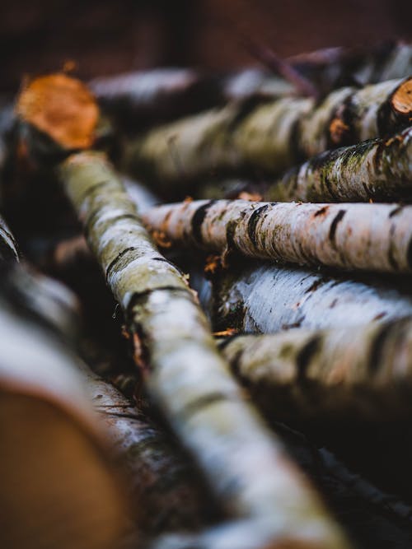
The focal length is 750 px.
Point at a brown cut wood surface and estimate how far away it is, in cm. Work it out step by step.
Pixel: (60, 109)
Edges: (26, 86), (93, 132)
Size in the image = sqrt((93 - 26)^2 + (132 - 86)^2) = 81 px
Actual size: about 14.3 cm
Depth = focal length * actual size / size in the image = 750 * 14.3 / 81 = 132.4 cm
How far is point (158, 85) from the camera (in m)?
1.639
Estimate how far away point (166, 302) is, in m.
0.792
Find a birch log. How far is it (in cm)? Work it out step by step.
Pixel: (150, 464)
Edges: (86, 367), (193, 530)
Size in the image = sqrt((193 - 86)^2 + (530 - 367)^2) = 195 px
Actual size: about 20.1 cm
Depth = focal length * actual size / size in the image = 750 * 20.1 / 195 = 77.3 cm
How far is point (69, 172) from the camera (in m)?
1.272
